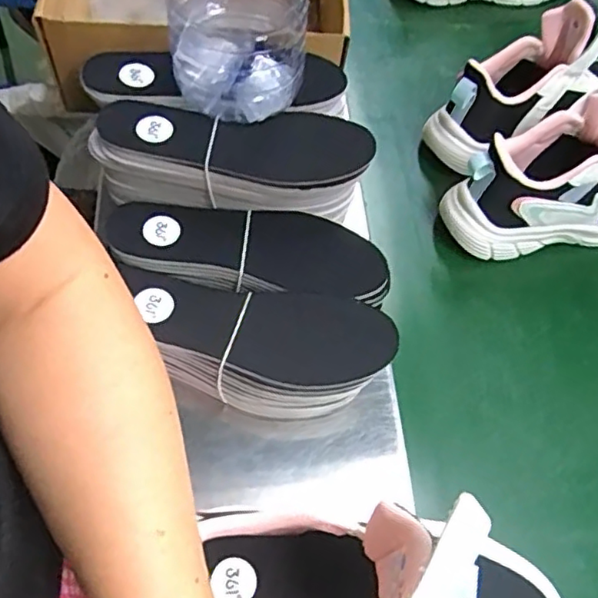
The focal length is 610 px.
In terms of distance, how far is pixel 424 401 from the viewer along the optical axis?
505 mm

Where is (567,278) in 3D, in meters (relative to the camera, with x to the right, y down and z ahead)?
(0.257, -0.019, 0.580)

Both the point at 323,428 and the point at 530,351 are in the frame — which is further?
the point at 530,351

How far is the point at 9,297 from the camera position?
23.3 cm

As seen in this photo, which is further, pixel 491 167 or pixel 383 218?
pixel 383 218

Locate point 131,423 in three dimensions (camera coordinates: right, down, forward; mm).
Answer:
(-66, 49, 239)

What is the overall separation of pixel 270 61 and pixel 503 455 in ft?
1.192

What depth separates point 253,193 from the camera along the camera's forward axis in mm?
469

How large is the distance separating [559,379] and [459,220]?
0.167 m

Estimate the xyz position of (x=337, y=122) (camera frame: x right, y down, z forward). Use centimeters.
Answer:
(3.1, -14.2, 49.5)

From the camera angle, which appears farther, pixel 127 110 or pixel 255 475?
pixel 127 110

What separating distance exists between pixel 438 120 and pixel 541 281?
0.191 m

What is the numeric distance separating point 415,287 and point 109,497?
398mm

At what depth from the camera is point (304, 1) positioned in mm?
459

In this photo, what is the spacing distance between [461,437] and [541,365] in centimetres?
10.6

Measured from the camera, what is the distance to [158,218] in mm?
469

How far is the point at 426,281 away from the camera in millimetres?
577

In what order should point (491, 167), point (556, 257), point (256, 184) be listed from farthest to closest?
1. point (556, 257)
2. point (491, 167)
3. point (256, 184)

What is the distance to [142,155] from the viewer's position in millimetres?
462

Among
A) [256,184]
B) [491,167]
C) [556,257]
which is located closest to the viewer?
[256,184]

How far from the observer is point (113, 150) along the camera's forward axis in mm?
461

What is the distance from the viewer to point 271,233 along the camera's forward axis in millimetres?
477

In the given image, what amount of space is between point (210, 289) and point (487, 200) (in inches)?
10.17
